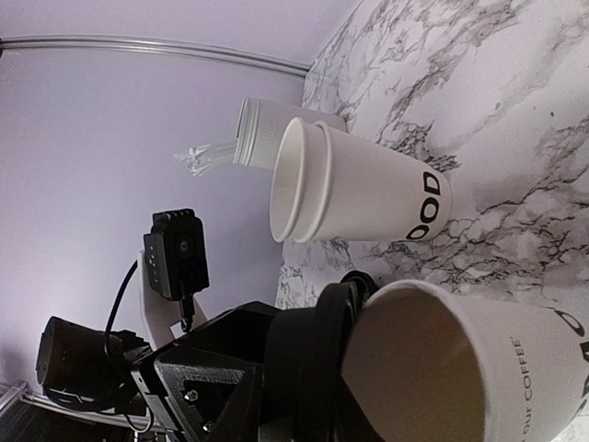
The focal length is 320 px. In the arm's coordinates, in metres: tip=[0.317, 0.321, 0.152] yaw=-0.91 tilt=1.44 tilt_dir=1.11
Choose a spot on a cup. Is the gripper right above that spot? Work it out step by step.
Cup: at (443, 367)
Where the gripper would land: (536, 354)
Error right in the image ≈ -0.009 m
Error up in the image ≈ 0.003 m
Image right, in the arm's axes = (cos(yaw), sin(yaw)) = (cos(-0.91), sin(-0.91)) = (0.614, -0.790)
Image up, in the arm's axes = (-sin(yaw), cos(yaw)) = (0.790, 0.614)
Move = error right × image right + error up × image up = -0.009 × (0.614, -0.790) + 0.003 × (0.790, 0.614) = (-0.003, 0.009) m
Goal = tip + move = (0.317, 0.321) + (-0.003, 0.009) = (0.314, 0.330) m
Distance to move = √((-0.003)² + 0.009²) = 0.009 m
Lined up (within 0.02 m)? 0.009 < 0.02, so yes
